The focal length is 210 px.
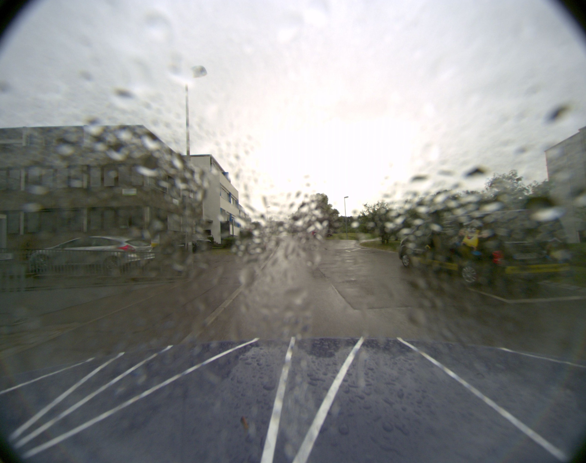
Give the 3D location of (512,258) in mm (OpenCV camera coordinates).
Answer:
(4671, 540, 4407)

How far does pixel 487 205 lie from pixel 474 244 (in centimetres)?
674

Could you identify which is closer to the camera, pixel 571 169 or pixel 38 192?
pixel 38 192

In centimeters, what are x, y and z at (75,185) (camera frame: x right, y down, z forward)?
(-1999, -441, 1882)

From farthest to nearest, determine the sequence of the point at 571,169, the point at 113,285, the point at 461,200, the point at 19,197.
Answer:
the point at 571,169, the point at 19,197, the point at 461,200, the point at 113,285

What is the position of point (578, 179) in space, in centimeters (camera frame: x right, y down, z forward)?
(2279, -435, 1650)

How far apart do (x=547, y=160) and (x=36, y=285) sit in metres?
35.9

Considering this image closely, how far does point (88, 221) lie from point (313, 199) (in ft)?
116

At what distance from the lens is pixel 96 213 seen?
51.6 ft

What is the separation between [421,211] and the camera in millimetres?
10721

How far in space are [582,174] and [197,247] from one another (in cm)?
3096

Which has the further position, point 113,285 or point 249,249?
point 249,249

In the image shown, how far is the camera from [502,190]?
786 centimetres

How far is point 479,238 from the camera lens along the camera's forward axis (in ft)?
16.0

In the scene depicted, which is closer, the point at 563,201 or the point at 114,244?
the point at 114,244

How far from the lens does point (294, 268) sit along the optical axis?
939 centimetres

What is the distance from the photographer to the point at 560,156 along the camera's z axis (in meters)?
17.9

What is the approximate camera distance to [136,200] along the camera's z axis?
15248 millimetres

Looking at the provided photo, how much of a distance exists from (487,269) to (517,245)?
2.41ft

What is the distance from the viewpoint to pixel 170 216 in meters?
18.4

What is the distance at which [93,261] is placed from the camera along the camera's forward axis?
820 centimetres

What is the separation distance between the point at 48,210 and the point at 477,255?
24.6 m

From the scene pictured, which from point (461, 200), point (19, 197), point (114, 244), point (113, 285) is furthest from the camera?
point (19, 197)
